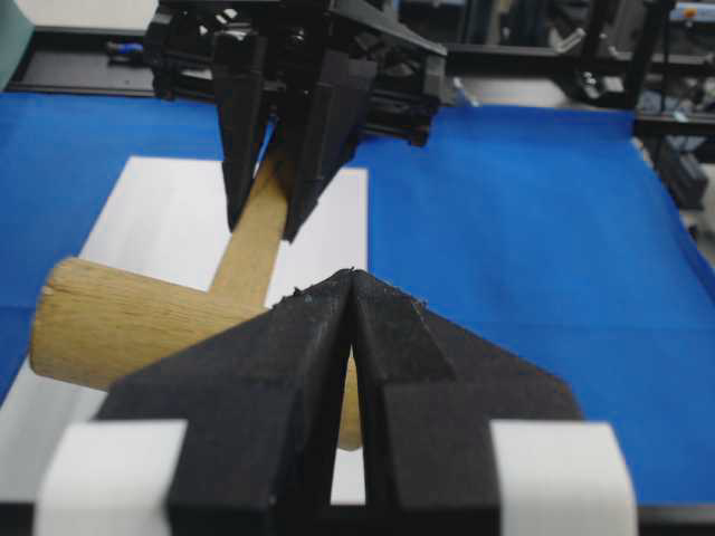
Measured from the camera, the farther of point <206, 219> and point <31, 405> is point <206, 219>.
In this image, the depth of point <613, 187> is roughly 0.677 metres.
The image puts point <208, 182> at a depth of 0.637 metres.
The estimated distance from point <616, 275> to point <208, 182> is 0.357 metres.
Between point <31, 405> and point <210, 255>, the distance is 0.471 metres.
Looking through the camera, point <210, 255> is about 0.556 metres away.
From point <206, 219> to point <613, 187> it is 0.383 metres.
Point <384, 184> has a depth from the camera of 0.657 metres.
